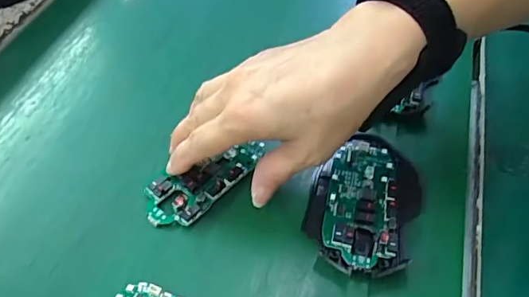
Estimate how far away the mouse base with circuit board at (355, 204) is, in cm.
32.4
